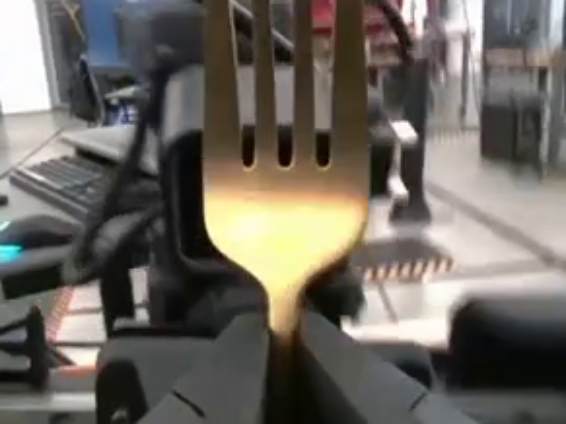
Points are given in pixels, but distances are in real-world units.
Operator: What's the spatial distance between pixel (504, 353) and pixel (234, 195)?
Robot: 104 millimetres.
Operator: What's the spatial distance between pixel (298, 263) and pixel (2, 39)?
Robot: 4285 millimetres.
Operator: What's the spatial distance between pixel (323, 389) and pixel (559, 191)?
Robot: 4308 millimetres.
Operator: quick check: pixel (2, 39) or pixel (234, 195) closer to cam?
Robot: Pixel (234, 195).
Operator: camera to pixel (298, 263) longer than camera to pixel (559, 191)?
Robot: No.
